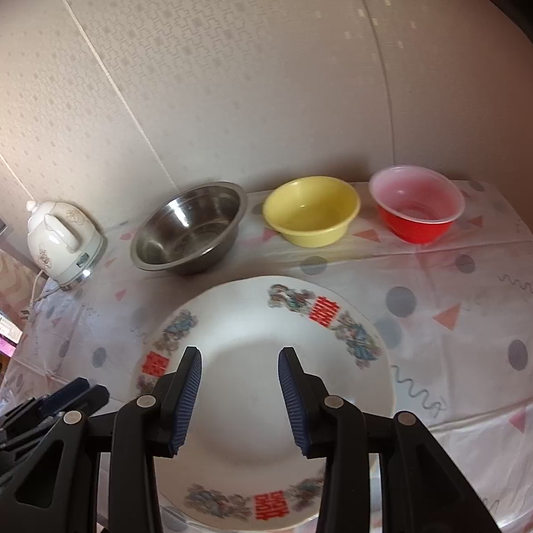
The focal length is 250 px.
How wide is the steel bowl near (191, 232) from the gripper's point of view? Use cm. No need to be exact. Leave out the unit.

16

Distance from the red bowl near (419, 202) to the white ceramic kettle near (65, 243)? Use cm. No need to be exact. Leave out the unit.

54

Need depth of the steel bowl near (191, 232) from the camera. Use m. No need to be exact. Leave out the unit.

0.39

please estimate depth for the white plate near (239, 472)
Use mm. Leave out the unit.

146

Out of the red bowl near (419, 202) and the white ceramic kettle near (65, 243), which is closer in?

red bowl

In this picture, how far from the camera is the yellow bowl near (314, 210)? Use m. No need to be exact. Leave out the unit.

0.32

